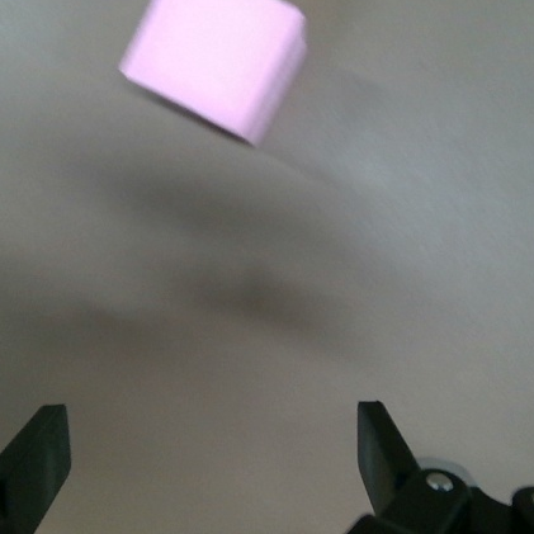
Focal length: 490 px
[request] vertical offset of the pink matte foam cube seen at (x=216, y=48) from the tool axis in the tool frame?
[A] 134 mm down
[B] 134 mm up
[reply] B
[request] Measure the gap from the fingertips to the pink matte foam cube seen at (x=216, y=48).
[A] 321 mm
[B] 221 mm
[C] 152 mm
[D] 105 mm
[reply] C
